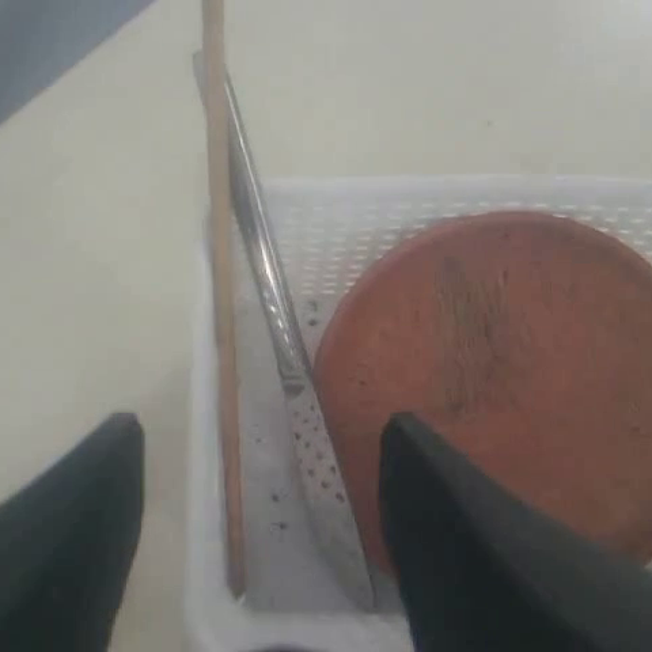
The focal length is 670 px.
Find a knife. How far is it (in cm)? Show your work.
Position in the image: (277, 328)
Edge pixels: (229, 154), (356, 603)
Size in pixels = sqrt((356 - 229)^2 + (603 - 154)^2) = 467 px
Actual size: about 17.4 cm
Depth = focal length * actual size / size in pixels = 670 * 17.4 / 467 = 25.0 cm
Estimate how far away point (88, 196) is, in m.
0.32
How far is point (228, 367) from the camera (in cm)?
22.5
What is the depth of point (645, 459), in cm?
24.3
